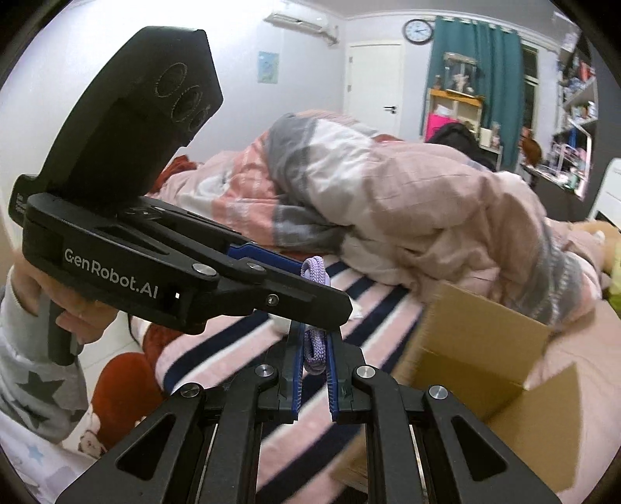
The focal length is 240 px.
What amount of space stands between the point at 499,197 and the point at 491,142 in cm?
237.2

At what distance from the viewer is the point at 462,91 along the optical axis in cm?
163.0

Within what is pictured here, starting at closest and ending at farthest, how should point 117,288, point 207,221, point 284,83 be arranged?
point 117,288
point 207,221
point 284,83

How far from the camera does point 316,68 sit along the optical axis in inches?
92.48

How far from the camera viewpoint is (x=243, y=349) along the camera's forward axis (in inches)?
12.68

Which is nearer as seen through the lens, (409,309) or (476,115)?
(409,309)

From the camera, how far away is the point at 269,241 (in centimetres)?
50.7

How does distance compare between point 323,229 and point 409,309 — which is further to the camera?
point 323,229

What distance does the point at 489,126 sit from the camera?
5.546 ft

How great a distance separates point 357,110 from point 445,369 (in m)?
3.597

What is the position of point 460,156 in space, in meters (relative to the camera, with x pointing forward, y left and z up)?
(0.550, -0.447, 0.319)

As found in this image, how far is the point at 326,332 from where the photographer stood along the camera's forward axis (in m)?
0.105

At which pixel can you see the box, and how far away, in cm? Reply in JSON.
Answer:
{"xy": [485, 360], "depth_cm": 17.7}

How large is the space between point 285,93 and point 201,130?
112.8cm

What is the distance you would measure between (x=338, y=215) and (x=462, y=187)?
0.246 meters

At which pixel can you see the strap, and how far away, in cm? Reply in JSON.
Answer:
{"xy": [315, 349], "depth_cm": 10.3}

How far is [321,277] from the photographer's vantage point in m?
0.128

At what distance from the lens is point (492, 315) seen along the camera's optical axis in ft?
0.580

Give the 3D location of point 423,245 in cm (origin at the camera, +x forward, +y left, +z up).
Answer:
(38.0, -19.6, 3.3)
